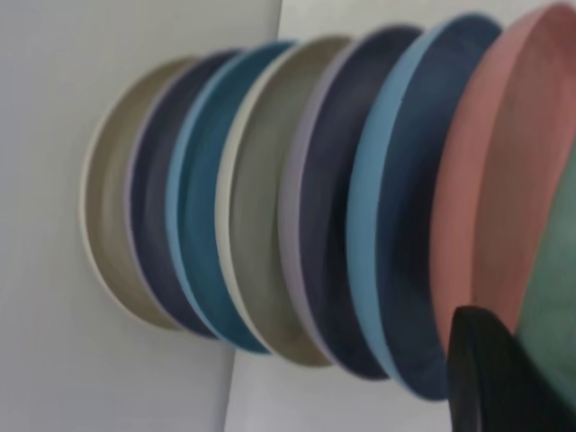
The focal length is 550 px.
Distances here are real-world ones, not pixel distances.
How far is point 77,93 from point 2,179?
0.09m

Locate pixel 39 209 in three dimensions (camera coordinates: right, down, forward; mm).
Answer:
(-210, -11, 457)

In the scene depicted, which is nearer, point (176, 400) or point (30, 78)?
point (30, 78)

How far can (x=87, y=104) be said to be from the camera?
0.47 meters

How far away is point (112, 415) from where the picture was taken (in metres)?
0.53

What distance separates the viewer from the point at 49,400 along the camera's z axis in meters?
0.49

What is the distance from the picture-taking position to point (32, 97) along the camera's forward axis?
0.44 m

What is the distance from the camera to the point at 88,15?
1.526ft

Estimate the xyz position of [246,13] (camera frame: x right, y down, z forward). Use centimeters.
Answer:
(-4.8, -20.9, 55.3)

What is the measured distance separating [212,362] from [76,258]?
182 mm

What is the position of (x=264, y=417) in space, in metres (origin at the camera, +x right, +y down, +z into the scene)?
(-0.027, 0.174, 0.496)

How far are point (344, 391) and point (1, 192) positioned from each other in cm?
31.2

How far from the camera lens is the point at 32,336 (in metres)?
0.47

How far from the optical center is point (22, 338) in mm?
465

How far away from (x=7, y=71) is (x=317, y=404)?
36.2cm

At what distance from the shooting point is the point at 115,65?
0.48 metres

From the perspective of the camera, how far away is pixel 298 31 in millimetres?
492

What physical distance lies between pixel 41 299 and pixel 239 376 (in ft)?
0.61

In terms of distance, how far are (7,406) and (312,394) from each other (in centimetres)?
25.4

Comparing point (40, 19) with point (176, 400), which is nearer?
point (40, 19)
